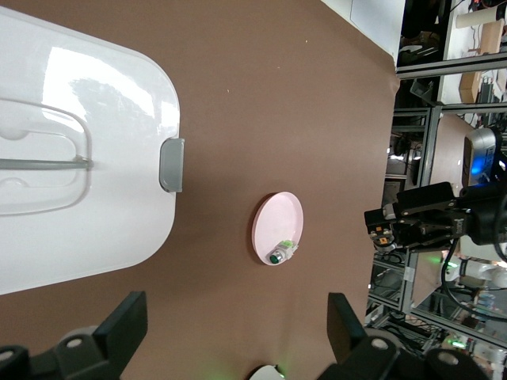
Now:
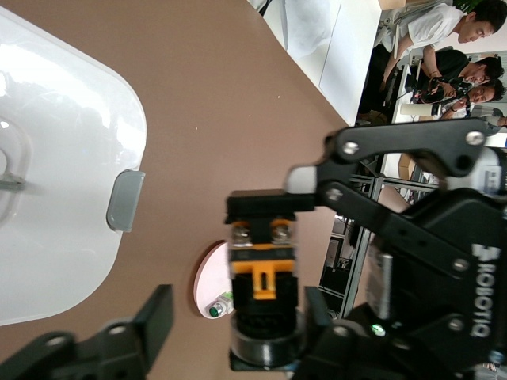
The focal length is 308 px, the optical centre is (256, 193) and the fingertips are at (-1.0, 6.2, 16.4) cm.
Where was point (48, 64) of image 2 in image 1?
[86, 59]
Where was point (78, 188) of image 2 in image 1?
[132, 160]
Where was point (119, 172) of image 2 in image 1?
[162, 142]
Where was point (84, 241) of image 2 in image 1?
[146, 203]
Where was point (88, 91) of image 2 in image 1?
[122, 76]
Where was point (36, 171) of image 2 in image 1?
[97, 151]
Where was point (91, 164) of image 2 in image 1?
[138, 138]
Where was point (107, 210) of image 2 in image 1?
[159, 176]
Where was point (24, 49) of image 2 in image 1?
[67, 51]
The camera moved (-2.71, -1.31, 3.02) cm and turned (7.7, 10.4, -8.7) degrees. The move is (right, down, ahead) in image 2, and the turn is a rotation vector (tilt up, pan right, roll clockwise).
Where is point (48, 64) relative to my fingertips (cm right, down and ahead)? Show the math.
In image 1: (86, 59)
Lens distortion: small
Without the rotation = (86, 59) rotated by (-7.7, -10.4, 8.7) degrees = (39, 64)
Parallax in x = 39 - 48 = -9 px, too small to triangulate
Depth ≈ 23.9 cm
Right of the camera ≈ -16.3 cm
Down from the camera ≈ -10.1 cm
From the fingertips = (right, down, depth) - fingertips = (-16.3, -10.1, 23.9) - (-1.0, 6.2, 16.4) = (-15.3, -16.3, 7.5) cm
Would closing now pinch that exact spot? no
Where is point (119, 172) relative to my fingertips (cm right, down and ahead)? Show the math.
In image 1: (162, 142)
Lens distortion: small, but the point shifts too little to triangulate reliably
Depth ≈ 30.3 cm
Right of the camera = (x - centre x) * depth / focal length = (119 - 256) * 30.3 / 308 = -13.5 cm
Down from the camera = (y - centre y) * depth / focal length = (172 - 193) * 30.3 / 308 = -2.1 cm
From the fingertips = (right, down, depth) - fingertips = (-13.5, -2.1, 30.3) - (-1.0, 6.2, 16.4) = (-12.5, -8.3, 13.9) cm
Would closing now pinch that exact spot? no
